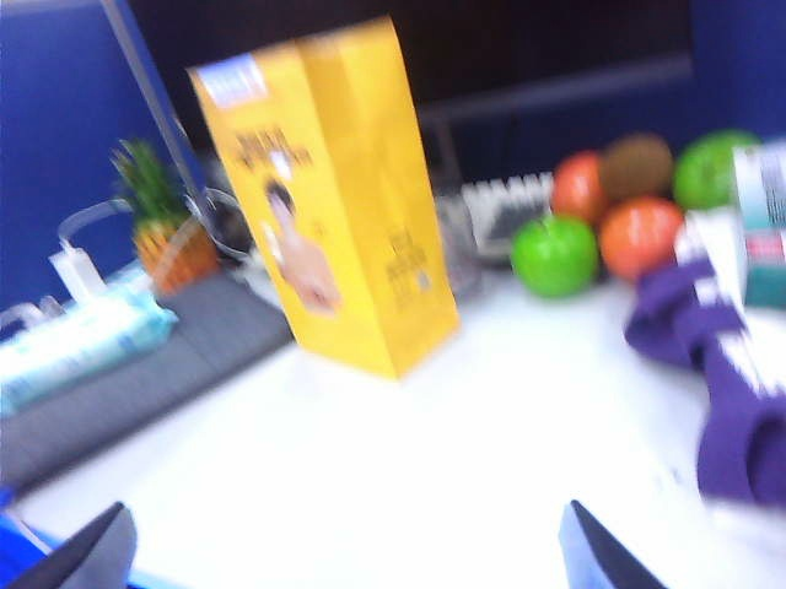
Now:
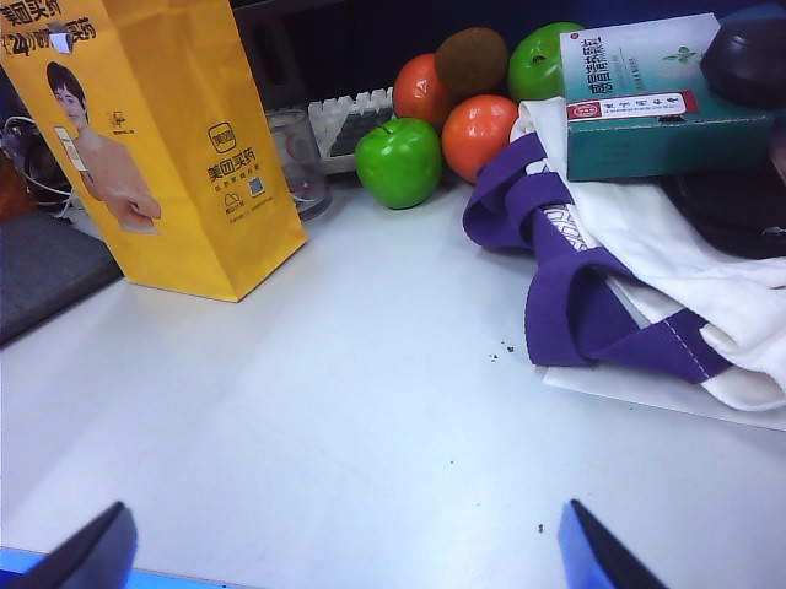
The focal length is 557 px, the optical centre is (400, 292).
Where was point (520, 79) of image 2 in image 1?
[686, 185]
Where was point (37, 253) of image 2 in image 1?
[225, 314]
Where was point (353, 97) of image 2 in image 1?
[504, 181]
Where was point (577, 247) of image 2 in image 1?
[757, 390]
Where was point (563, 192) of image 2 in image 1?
[737, 321]
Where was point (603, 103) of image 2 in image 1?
[784, 233]
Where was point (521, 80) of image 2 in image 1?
[687, 186]
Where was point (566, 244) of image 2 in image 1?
[744, 384]
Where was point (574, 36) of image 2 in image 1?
[750, 154]
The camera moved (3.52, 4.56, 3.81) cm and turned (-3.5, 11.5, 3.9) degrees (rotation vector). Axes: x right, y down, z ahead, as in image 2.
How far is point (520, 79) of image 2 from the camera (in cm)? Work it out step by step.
In image 1: (686, 185)
Lens distortion: small
Without the rotation = (686, 185) rotated by (3.5, -11.5, -3.9) degrees = (551, 144)
Parallax in y = 144 − 79 = 65 px
Pixels from centre = 144 − 292 = -148 px
Depth = (focal length × move down − pixels from centre × move ahead) / parallax = (557 × 4.56 − (-148) × 3.81) / 65 = (2539.92 − (-563.88)) / 65 = 3103.8 / 65 = 47.8 cm
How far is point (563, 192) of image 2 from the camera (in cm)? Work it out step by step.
In image 1: (737, 321)
Lens distortion: small
Without the rotation = (737, 321) rotated by (3.5, -11.5, -3.9) degrees = (599, 268)
Parallax in y = 268 − 192 = 76 px
Pixels from centre = 268 − 292 = -24 px
Depth = (focal length × move down − pixels from centre × move ahead) / parallax = (557 × 4.56 − (-24) × 3.81) / 76 = (2539.92 − (-91.44)) / 76 = 2631.36 / 76 = 34.6 cm
